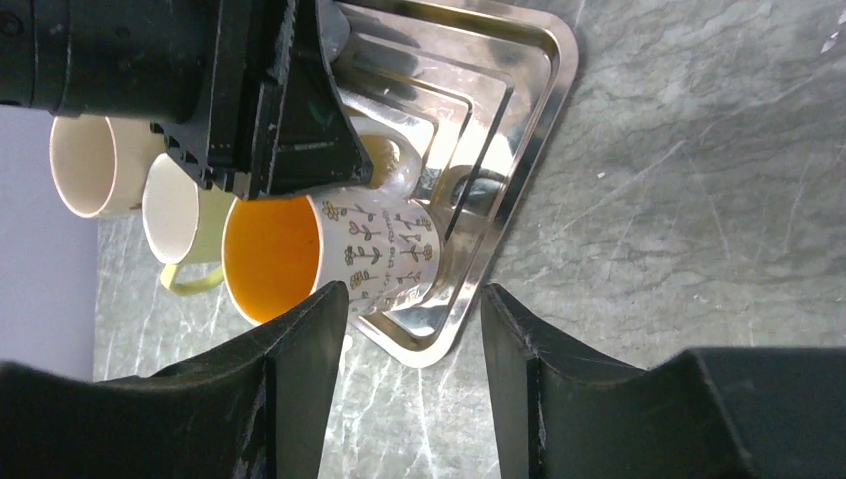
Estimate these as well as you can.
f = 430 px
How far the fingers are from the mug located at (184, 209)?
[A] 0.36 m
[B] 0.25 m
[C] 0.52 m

[B]

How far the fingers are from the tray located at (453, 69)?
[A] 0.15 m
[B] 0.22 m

[B]

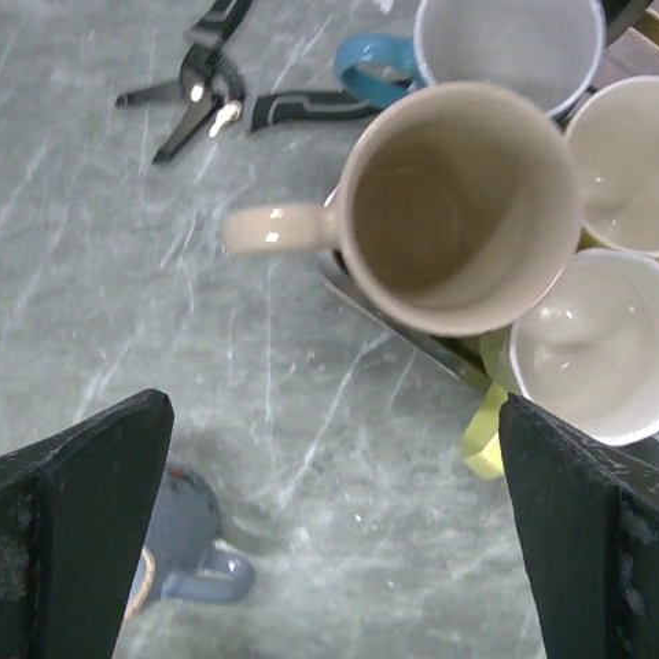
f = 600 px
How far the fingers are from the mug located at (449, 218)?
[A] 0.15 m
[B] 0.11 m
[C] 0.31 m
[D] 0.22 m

[D]

